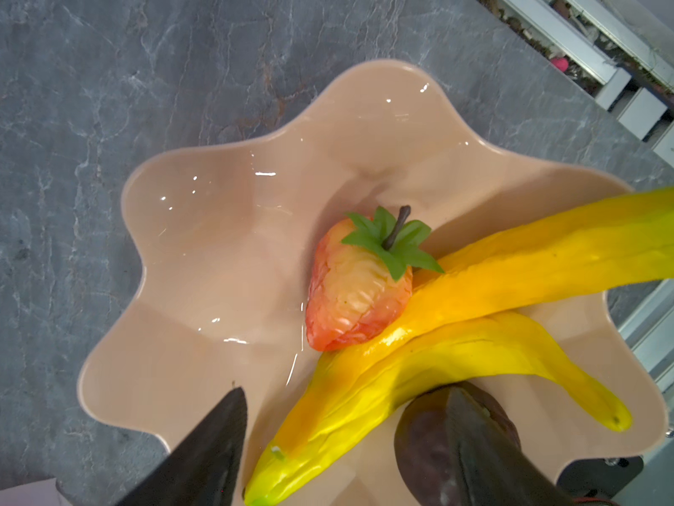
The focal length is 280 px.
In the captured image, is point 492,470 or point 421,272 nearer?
point 492,470

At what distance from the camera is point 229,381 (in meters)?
0.17

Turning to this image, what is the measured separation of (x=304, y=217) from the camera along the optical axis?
0.15 m

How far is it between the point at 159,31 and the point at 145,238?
0.11 m

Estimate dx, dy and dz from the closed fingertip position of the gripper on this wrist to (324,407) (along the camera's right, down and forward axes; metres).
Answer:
(-0.008, 0.027, 0.054)

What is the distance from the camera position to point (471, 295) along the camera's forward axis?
12.7cm

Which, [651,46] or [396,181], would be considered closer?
[396,181]

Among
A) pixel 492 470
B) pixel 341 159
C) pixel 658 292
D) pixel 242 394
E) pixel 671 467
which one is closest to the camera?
pixel 492 470

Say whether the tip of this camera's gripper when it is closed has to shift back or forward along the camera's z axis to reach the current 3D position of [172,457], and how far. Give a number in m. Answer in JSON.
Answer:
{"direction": "back", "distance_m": 0.024}

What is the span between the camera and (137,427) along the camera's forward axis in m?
0.15

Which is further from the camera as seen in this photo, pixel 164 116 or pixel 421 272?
pixel 164 116

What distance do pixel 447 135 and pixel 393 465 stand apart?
0.18 metres

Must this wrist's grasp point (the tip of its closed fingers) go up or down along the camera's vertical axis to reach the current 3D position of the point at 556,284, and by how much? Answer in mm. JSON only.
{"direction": "up", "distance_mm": 37}

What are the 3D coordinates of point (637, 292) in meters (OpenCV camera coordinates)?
(0.191, 0.023, 0.175)

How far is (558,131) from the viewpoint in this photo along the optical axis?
0.15 meters

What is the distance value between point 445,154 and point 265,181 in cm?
7.8

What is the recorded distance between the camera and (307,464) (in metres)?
0.16

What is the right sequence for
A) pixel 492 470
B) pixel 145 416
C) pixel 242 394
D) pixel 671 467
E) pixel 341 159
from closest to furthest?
pixel 492 470, pixel 242 394, pixel 341 159, pixel 145 416, pixel 671 467

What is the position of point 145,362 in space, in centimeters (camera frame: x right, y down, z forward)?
(-9.4, 5.0, 14.5)

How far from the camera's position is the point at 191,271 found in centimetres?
14.1

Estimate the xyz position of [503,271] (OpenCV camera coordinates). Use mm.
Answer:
(67, 7, 113)

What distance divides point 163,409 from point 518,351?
17.7 cm

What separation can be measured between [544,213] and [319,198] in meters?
0.10

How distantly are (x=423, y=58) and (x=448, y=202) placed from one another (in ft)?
0.25

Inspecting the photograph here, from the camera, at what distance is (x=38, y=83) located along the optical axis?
0.17m

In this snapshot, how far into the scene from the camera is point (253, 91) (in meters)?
0.16

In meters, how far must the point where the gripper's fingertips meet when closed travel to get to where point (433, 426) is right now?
0.07
